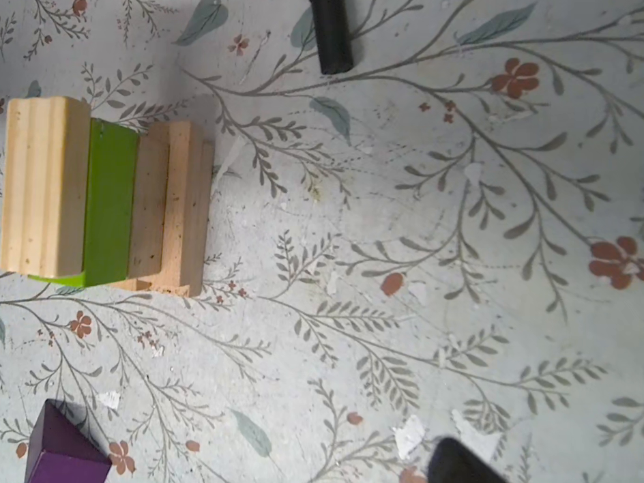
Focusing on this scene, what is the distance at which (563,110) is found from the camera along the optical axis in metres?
0.208

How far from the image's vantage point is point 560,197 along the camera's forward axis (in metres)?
0.210

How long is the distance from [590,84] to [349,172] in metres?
0.095

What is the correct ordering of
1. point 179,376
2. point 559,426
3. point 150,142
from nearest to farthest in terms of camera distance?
point 150,142 → point 559,426 → point 179,376

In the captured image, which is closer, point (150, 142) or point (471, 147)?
point (150, 142)

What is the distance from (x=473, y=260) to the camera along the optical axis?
216 mm

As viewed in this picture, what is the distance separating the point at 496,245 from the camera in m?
0.215

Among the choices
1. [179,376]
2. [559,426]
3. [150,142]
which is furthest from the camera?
[179,376]

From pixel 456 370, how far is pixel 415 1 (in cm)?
15.2

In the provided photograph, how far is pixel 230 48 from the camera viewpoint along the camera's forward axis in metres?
0.233

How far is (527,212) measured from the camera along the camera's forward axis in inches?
8.36

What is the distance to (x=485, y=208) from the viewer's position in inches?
8.46

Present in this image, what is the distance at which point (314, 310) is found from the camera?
0.751 ft

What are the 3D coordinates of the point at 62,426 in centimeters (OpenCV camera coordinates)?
(-15.3, 10.3, 25.1)

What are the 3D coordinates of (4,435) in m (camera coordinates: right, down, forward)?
(-0.207, 0.121, 0.268)

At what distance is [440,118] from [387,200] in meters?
0.040

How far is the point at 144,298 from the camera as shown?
0.808ft

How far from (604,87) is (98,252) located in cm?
20.3

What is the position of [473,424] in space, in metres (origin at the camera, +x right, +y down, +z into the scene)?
(0.058, 0.070, 0.219)

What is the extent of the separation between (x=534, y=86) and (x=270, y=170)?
0.114m

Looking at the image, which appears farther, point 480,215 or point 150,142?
point 480,215

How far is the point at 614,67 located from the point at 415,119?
0.231 feet

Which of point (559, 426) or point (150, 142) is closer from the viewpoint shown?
point (150, 142)
